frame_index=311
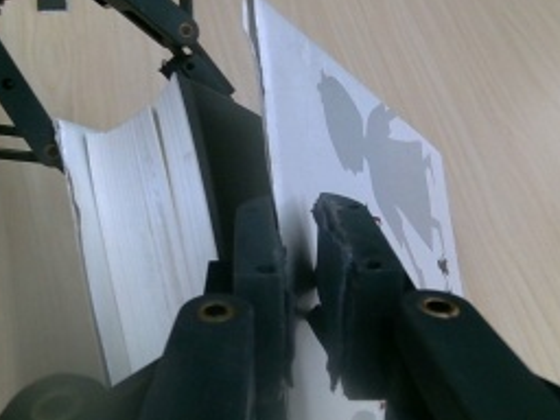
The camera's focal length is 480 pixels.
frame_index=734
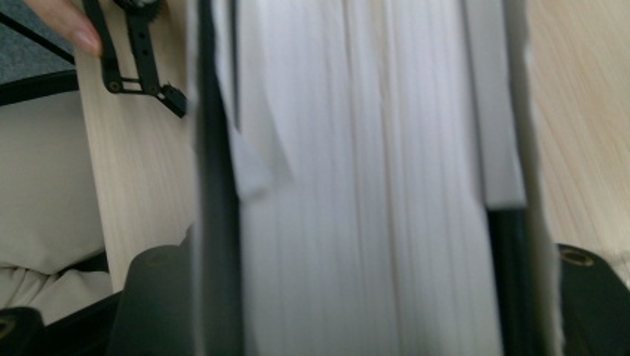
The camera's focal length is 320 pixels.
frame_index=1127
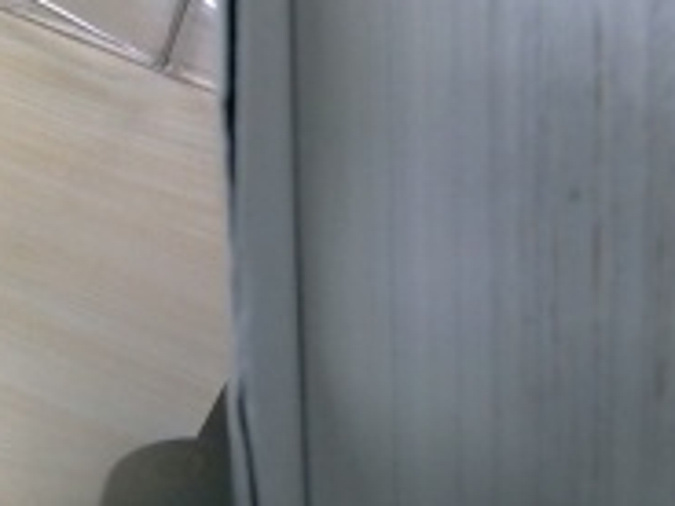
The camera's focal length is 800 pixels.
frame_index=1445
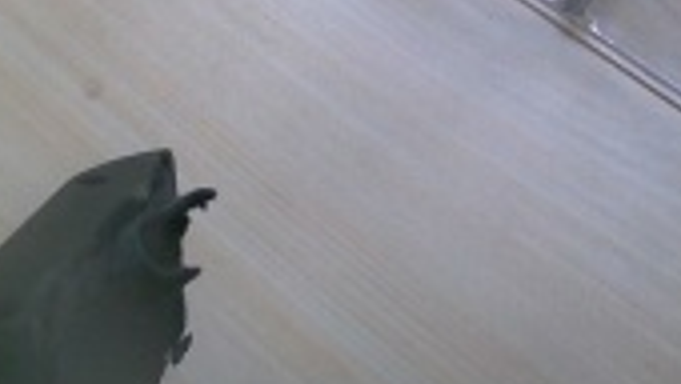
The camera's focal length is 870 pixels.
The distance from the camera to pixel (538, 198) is 8.6 inches.
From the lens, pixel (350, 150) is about 9.0 inches away.
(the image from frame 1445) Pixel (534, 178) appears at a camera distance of 8.6 inches.
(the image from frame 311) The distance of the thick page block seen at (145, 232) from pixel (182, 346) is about 3.0 inches.
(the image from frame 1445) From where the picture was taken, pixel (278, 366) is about 8.9 inches away.
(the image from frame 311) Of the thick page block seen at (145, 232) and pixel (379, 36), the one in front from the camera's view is the thick page block seen at (145, 232).
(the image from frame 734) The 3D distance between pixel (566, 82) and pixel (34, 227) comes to 20.3 inches.
